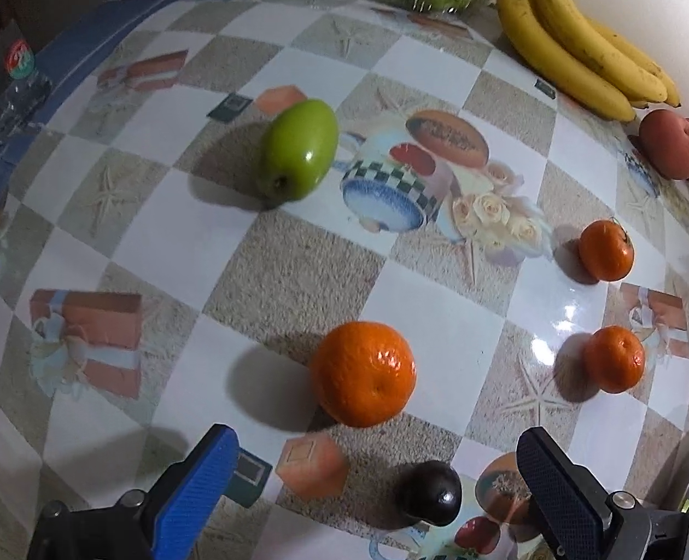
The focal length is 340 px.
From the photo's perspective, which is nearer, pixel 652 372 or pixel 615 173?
pixel 652 372

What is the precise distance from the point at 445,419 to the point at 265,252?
4.48 inches

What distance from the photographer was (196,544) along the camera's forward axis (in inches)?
4.31

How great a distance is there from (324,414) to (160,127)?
19.8 centimetres

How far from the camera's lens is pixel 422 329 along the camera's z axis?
14.9cm

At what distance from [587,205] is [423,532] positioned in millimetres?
223

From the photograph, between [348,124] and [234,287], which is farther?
[348,124]

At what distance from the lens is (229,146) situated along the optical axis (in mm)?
174

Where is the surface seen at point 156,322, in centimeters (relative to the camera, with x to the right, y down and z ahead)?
(-9.0, 1.7, 14.2)

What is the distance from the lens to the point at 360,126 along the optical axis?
18.3cm

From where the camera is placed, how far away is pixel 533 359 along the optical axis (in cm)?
14.8

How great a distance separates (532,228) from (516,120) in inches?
3.53

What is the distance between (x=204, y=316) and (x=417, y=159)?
13.8 cm

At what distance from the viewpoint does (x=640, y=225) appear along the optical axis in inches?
7.21

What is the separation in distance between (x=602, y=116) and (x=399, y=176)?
241 mm

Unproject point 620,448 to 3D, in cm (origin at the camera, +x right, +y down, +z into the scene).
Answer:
(16.9, 9.7, 13.4)

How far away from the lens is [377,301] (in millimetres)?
152

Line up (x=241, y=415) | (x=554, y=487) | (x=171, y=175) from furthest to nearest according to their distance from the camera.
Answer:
(x=171, y=175)
(x=241, y=415)
(x=554, y=487)

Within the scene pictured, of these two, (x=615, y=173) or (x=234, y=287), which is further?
(x=615, y=173)

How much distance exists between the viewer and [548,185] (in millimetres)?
182

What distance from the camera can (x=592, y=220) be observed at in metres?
0.178

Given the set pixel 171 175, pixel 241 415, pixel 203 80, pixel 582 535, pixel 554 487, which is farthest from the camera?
pixel 203 80

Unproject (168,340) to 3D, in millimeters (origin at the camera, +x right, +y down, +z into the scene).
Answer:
(-83, 25, 139)
